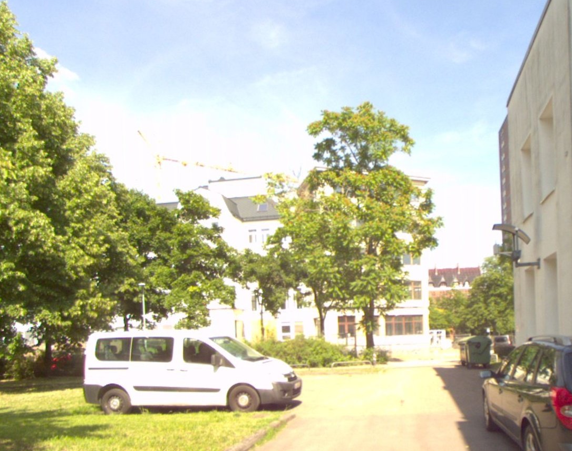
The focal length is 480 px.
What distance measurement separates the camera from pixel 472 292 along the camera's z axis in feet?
207

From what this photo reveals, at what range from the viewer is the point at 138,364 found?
1066cm

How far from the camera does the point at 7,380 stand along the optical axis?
25.6 m

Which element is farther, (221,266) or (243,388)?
(221,266)

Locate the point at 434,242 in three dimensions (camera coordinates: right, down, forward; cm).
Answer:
(883, 89, 2802)

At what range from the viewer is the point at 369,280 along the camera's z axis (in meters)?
24.6

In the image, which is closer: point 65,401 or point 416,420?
point 416,420

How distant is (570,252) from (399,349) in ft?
157

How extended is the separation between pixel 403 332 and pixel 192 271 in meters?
40.0

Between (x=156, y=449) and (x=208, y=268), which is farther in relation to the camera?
(x=208, y=268)

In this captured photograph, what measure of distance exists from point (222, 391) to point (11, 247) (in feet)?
31.8

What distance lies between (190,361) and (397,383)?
7.93 meters

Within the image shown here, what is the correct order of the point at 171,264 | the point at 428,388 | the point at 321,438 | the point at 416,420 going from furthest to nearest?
the point at 171,264 → the point at 428,388 → the point at 416,420 → the point at 321,438

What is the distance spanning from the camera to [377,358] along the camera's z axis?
1029 inches

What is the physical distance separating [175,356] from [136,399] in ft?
4.28

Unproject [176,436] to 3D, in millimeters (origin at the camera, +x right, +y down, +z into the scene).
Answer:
(-1791, 3414, 7598)

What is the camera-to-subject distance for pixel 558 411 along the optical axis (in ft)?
11.3

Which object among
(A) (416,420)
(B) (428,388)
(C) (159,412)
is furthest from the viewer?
(B) (428,388)

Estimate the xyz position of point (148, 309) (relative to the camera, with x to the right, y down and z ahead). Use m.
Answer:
(-7.51, 4.75, 27.91)

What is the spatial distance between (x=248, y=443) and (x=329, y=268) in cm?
1912

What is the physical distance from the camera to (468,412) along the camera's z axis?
8.96 m

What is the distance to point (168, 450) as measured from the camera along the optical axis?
21.8ft

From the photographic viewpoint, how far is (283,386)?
10.0 m
